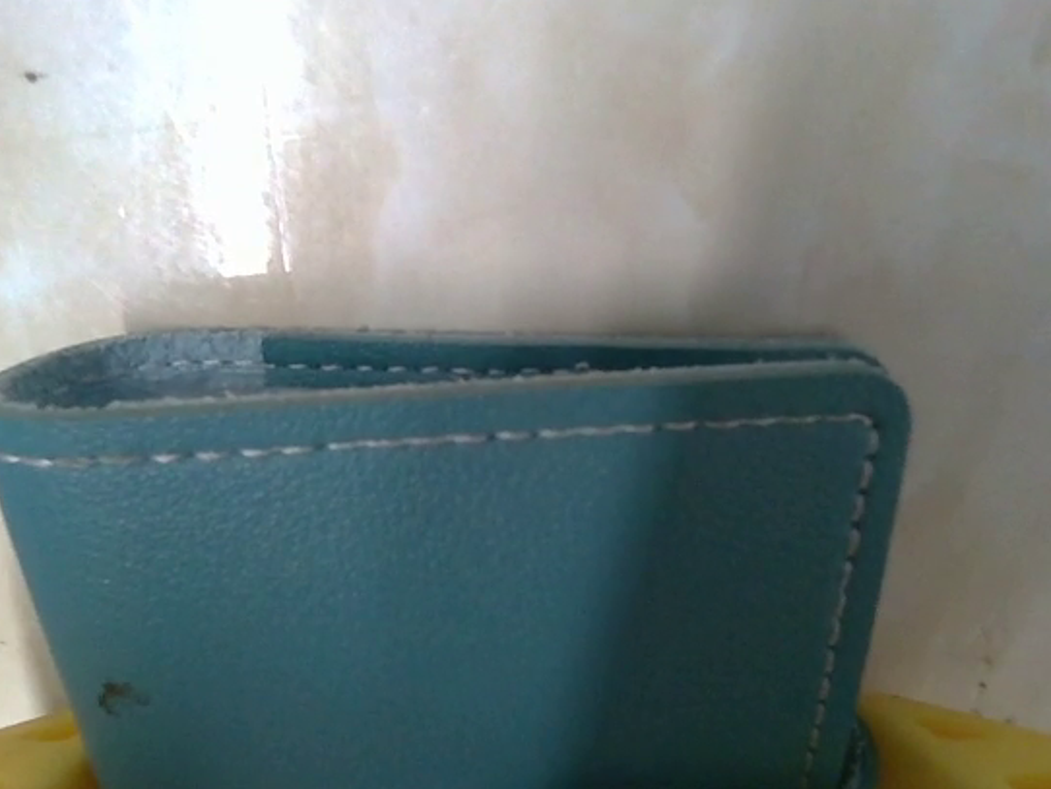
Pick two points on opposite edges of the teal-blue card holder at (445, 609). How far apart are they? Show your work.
True size ≈ 6.6 cm
Edges: (37, 613), (873, 613)
Size in the image = 873 − 37 = 836 px
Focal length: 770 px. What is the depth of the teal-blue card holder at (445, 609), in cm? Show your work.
Distance = focal length × true size / size in the image = 770 × 6.6 / 836 = 6.1 cm
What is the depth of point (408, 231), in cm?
6.8
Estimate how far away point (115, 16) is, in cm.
6.2
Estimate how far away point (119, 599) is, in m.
0.056
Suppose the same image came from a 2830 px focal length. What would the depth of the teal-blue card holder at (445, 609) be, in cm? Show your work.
Distance = focal length × true size / size in the image = 2830 × 6.6 / 836 = 22.3 cm
